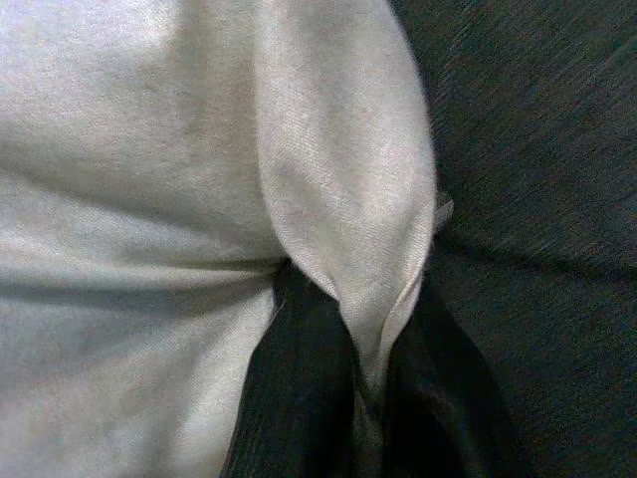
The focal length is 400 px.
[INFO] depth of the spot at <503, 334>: 9.6 centimetres
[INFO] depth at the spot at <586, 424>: 8.8 centimetres
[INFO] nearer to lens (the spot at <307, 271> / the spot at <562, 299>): the spot at <307, 271>
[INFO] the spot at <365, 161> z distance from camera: 6.4 centimetres
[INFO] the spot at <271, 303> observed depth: 8.7 centimetres
